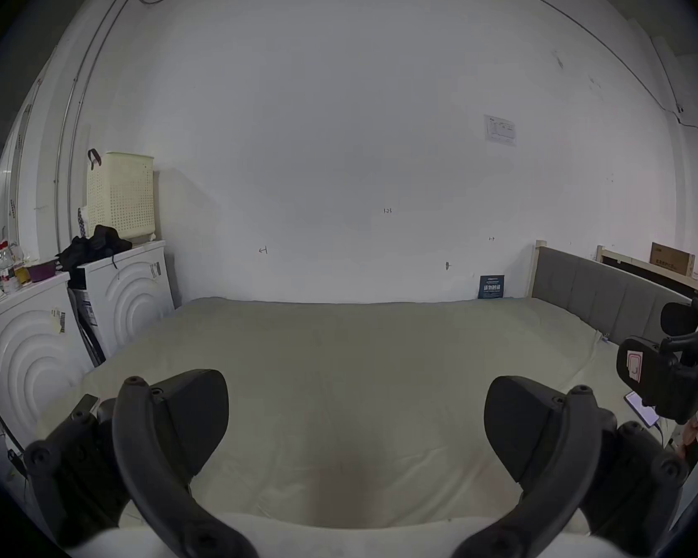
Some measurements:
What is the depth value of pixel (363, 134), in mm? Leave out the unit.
1023
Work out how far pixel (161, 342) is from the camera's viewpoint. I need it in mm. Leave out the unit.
727
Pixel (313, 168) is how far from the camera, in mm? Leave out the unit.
1075
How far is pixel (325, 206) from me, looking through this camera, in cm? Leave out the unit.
113.2
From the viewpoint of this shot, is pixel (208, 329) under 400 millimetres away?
nope
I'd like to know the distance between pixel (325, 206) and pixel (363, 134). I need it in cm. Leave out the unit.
41.8
